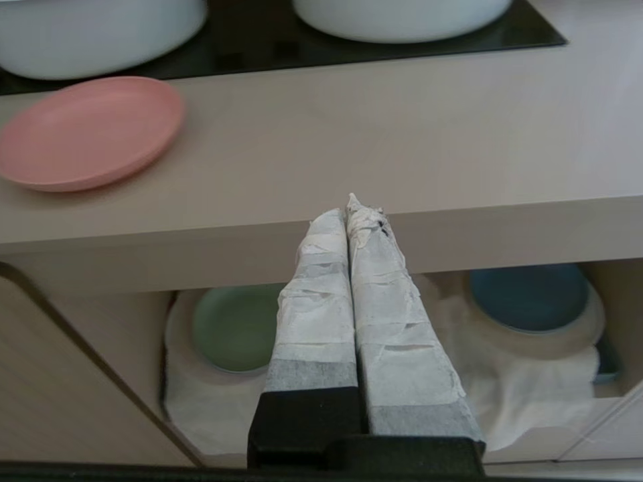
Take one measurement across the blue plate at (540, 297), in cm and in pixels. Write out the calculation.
Actual size ≈ 18.5 cm
Endpoints: (475, 302), (589, 295)
Apparent size = √((589 - 475)² + (302 - 295)²) = 114 px
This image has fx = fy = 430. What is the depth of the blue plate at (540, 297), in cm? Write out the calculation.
Depth = focal length × actual size / apparent size = 430 × 18.5 / 114 = 69.8 cm
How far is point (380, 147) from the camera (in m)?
0.410
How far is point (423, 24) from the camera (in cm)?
51.4
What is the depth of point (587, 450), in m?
0.898
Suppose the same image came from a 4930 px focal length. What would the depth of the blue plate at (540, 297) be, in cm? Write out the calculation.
Depth = focal length × actual size / apparent size = 4930 × 18.5 / 114 = 800.0 cm
